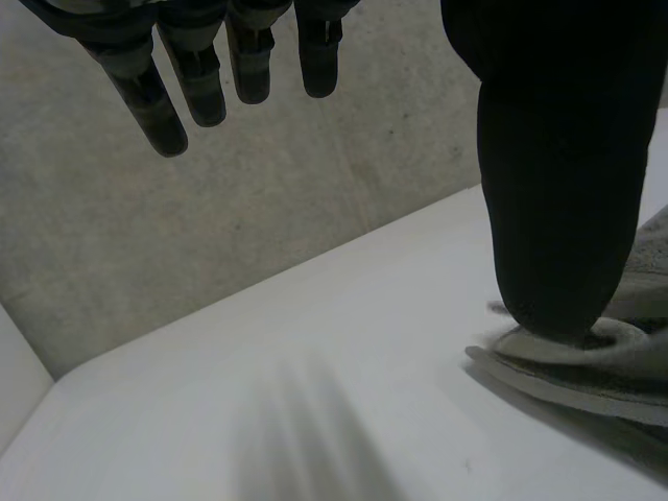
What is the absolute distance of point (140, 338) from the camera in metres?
0.658

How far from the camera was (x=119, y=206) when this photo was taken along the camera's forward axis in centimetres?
62.1

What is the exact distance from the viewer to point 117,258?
2.082 feet

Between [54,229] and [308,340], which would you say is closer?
[308,340]

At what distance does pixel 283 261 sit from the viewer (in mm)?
712

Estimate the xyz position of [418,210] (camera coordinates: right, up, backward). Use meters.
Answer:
(0.155, 0.082, -0.768)

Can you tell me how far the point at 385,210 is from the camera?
748mm

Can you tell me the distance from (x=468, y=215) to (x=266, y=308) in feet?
1.132

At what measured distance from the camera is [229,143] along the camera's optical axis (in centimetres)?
64.9

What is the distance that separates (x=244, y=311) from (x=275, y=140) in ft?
0.918

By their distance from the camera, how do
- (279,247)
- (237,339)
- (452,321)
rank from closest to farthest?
(452,321)
(237,339)
(279,247)

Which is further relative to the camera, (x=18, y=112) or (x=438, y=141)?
(x=438, y=141)

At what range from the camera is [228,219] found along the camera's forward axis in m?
0.672

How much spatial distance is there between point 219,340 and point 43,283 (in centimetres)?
30.6

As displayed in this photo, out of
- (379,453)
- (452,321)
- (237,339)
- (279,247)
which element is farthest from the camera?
(279,247)

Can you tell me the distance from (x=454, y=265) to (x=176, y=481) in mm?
364

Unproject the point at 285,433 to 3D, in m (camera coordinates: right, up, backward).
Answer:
(-0.039, -0.141, -0.319)

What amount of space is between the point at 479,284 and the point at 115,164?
53.8 cm

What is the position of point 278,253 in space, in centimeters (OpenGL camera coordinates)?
(-9.8, 0.2, -70.7)

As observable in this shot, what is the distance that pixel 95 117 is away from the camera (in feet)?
1.931

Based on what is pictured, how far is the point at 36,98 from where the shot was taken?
1.851 feet

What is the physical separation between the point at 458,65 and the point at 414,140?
0.157 meters

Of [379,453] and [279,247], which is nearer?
[379,453]
